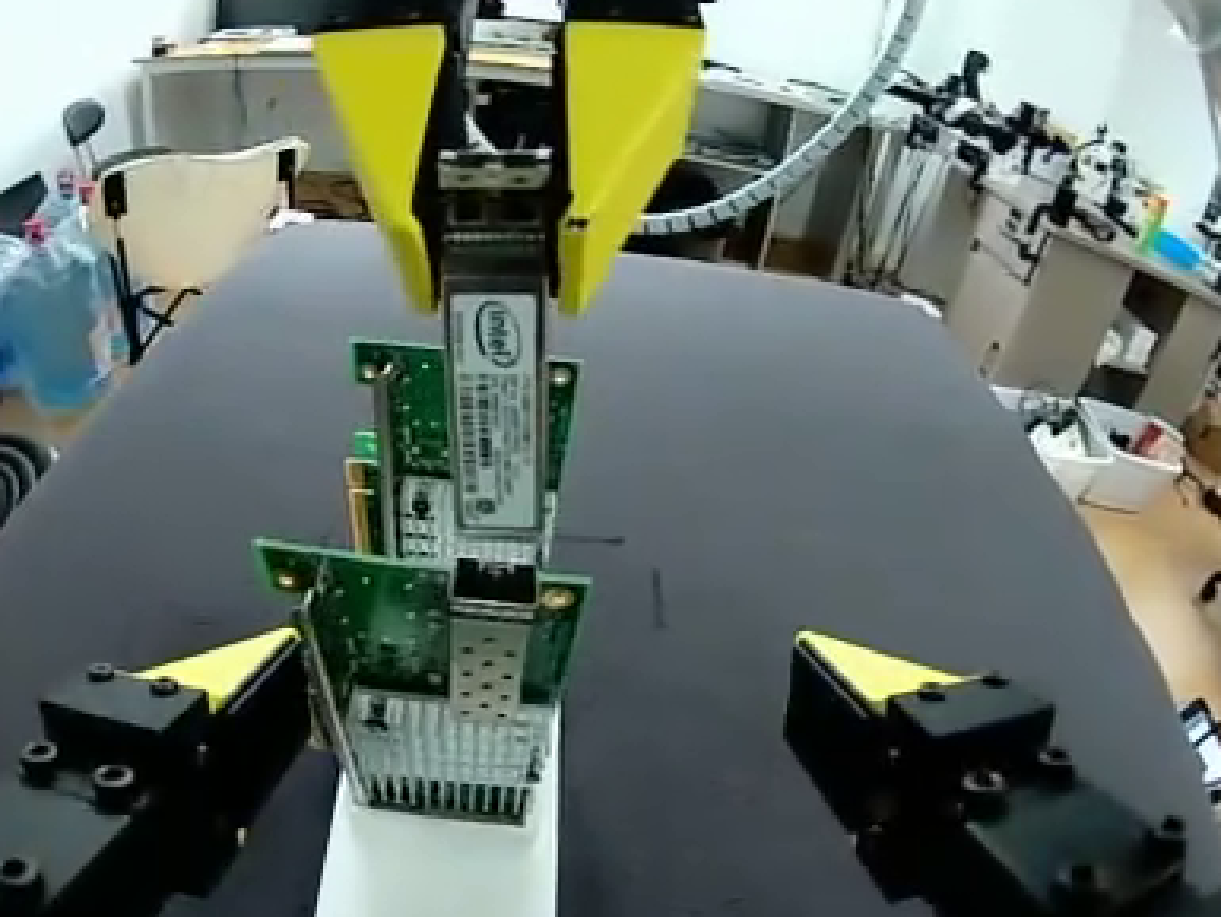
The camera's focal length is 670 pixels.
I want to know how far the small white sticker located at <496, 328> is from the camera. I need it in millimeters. The photo places the small white sticker located at <496, 328> at a depth of 109 mm.
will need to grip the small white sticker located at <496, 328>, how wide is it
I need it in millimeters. To fit around the small white sticker located at <496, 328>, the fingers should spread 15 mm.
